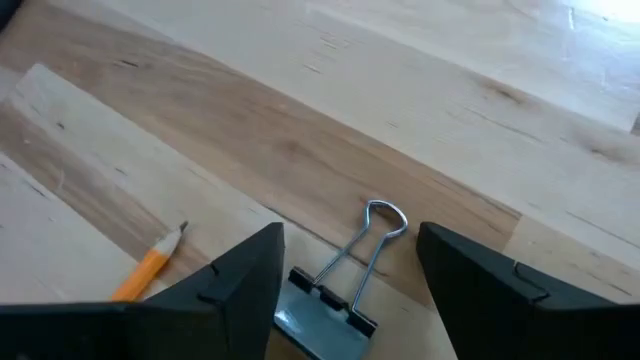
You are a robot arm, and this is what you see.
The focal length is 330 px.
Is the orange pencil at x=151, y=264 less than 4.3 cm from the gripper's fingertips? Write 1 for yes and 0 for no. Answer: 0
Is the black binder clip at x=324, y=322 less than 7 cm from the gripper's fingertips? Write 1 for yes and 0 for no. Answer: 1
